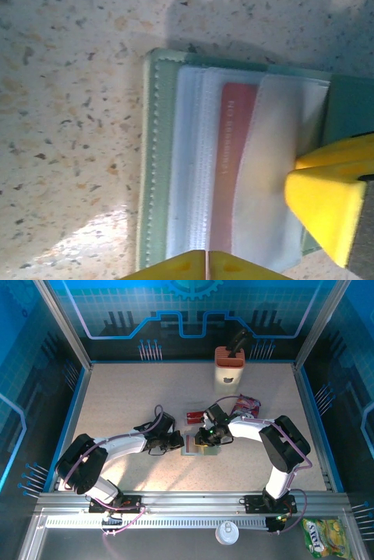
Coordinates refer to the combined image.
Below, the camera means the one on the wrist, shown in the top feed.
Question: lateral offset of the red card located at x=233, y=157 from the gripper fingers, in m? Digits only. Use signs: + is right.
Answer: +0.010

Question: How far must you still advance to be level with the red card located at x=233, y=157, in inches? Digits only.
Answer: 1.5

